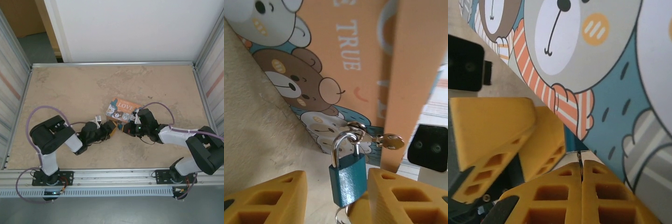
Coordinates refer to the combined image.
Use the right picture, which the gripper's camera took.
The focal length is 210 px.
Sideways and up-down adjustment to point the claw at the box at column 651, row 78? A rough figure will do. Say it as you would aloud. Right: two centimetres, up: five centimetres.
